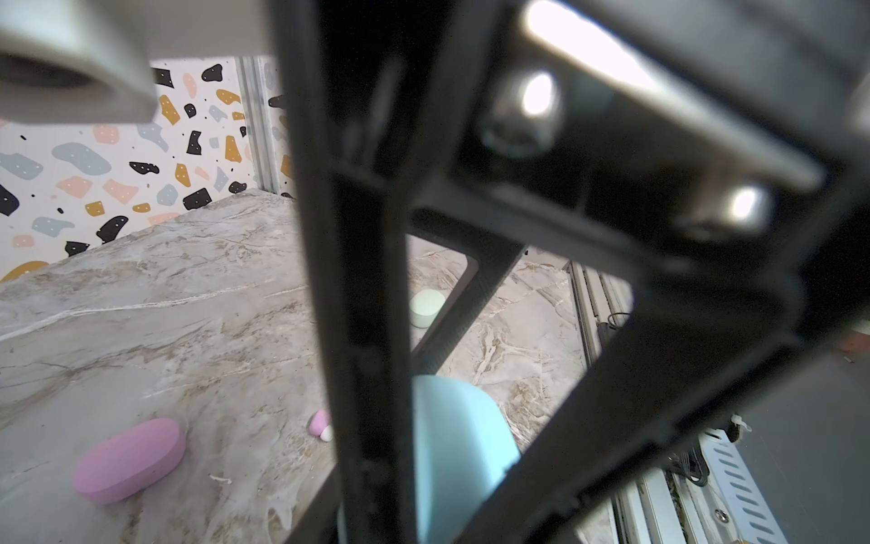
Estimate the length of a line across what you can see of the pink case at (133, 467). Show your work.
Actual span ~ 4.4 cm
Edge pixels: (117, 435), (144, 488)
Span in pixels = sqrt((144 - 117)**2 + (488 - 435)**2) = 59 px
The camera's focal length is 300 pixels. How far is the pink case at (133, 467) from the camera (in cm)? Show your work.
Distance from the camera = focal length * actual span / span in pixels = 300 * 4.4 / 59 = 22.4 cm
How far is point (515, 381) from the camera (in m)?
0.36
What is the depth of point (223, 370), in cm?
31.5
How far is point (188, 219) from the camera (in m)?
0.55
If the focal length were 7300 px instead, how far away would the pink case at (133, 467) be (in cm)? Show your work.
Distance from the camera = focal length * actual span / span in pixels = 7300 * 4.4 / 59 = 544.4 cm
